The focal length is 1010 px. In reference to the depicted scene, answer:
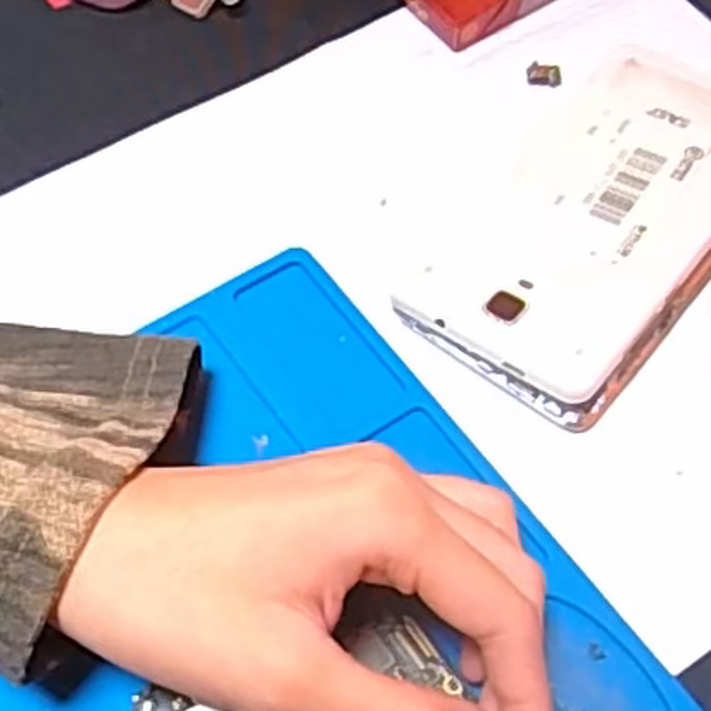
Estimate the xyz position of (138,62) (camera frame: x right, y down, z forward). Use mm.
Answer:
(-77, -102, 373)

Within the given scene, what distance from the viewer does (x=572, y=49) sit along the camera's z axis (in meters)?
0.382

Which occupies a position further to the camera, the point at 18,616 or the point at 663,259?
the point at 663,259

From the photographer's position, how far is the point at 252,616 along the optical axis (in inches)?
8.34

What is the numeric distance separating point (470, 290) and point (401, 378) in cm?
3.4

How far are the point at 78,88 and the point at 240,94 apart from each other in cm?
5.7

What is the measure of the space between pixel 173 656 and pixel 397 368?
12.4cm

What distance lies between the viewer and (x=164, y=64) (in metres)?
0.372

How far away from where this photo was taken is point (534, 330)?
299 millimetres

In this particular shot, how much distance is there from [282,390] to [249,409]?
1.2cm

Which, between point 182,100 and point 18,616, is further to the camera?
point 182,100

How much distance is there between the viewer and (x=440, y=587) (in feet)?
0.709

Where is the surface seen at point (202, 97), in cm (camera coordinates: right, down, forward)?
(-5.3, -8.8, 36.2)

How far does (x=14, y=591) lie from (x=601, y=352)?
0.567ft

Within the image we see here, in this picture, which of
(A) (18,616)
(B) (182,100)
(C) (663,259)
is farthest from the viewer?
(B) (182,100)

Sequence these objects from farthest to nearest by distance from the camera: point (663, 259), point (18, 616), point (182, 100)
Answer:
point (182, 100) > point (663, 259) > point (18, 616)

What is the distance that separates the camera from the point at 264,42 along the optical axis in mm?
377

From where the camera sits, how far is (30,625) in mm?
217

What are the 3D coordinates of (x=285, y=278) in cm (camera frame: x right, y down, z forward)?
(-2.2, -2.3, 32.1)

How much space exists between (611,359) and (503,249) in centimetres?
5.0

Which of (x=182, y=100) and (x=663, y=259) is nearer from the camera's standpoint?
(x=663, y=259)

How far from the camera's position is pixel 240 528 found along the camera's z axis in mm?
217

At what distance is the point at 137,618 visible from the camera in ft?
0.697
